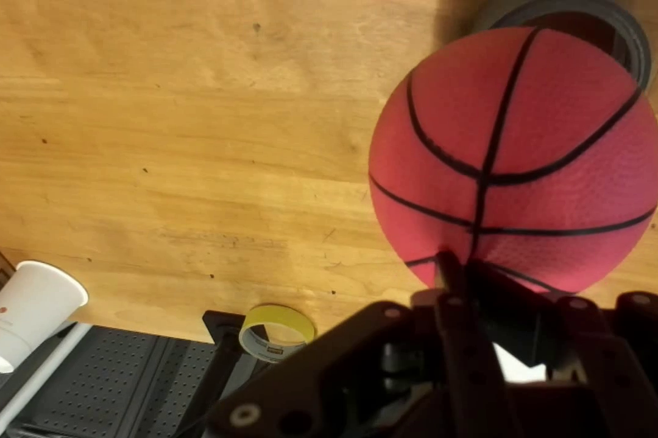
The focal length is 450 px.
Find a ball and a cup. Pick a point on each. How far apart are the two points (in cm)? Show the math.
Ball: pixel (517, 145), depth ~ 14.9 cm
Cup: pixel (41, 295), depth ~ 52.4 cm
Offset in the image plane ~ 45.9 cm
Depth offset = 52.4 - 14.9 = 37.5 cm
Straight-line distance = sqrt(offset in the image plane**2 + depth offset**2) = sqrt(45.9**2 + 37.5**2) = 59.3 cm
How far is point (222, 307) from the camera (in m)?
0.535
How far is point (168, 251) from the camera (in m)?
0.477
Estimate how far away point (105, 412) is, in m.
1.084
